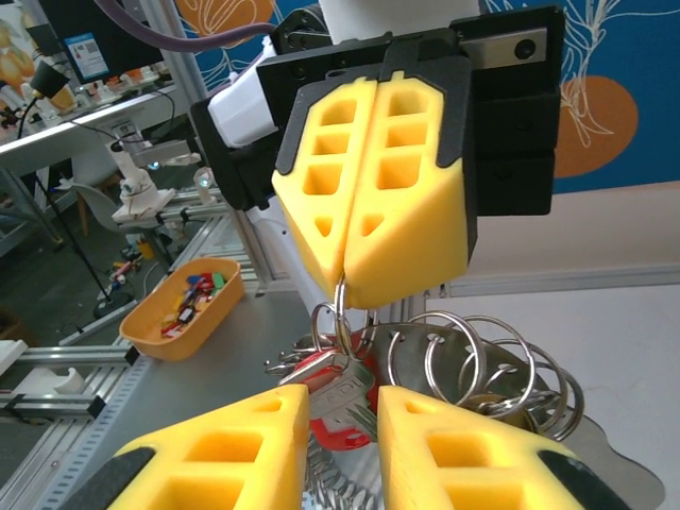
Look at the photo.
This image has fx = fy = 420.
range to point (663, 48):
56.0 cm
range to point (100, 315):
236.8 cm
range to point (407, 270):
10.1 cm
range to point (445, 89):
11.1 cm
range to point (60, 149):
79.1 cm
range to point (85, 336):
221.0 cm
point (568, 133) distance from viewpoint:
64.6 cm
